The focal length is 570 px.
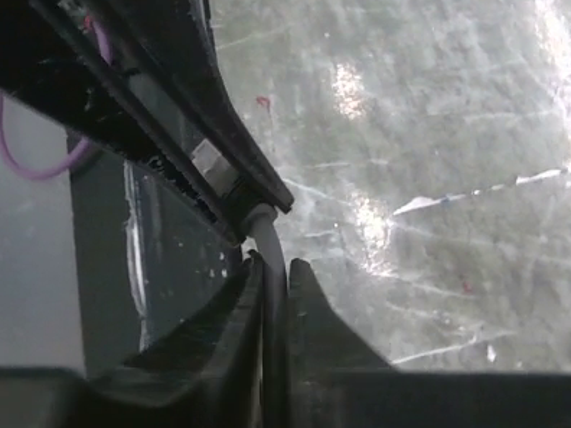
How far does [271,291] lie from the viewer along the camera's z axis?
0.448ft

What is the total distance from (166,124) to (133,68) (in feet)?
0.05

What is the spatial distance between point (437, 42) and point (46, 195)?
0.30m

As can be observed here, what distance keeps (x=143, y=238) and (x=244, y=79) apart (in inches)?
5.05

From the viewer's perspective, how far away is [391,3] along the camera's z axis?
1.144 ft

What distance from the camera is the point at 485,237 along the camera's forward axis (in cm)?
30.4

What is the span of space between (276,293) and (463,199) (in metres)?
0.20

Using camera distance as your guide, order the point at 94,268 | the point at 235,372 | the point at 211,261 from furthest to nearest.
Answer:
1. the point at 94,268
2. the point at 211,261
3. the point at 235,372

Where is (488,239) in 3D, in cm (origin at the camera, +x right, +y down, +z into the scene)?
(10.9, 1.4, 30.3)

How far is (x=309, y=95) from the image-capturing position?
36.2 centimetres

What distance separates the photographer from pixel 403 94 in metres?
0.34

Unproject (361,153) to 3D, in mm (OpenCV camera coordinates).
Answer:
(46, -37, 341)

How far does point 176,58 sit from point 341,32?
0.885 feet

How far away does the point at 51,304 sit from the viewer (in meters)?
0.41

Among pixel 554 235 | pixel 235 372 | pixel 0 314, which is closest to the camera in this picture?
pixel 235 372

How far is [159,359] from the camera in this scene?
82 millimetres

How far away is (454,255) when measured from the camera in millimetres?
309

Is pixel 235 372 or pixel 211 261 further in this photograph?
pixel 211 261

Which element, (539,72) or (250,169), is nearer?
(250,169)

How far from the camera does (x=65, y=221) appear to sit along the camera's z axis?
42.2cm

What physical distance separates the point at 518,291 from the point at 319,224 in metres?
0.12

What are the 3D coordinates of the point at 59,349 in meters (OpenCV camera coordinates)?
(-0.160, 0.096, 0.405)

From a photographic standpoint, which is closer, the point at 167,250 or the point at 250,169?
the point at 250,169
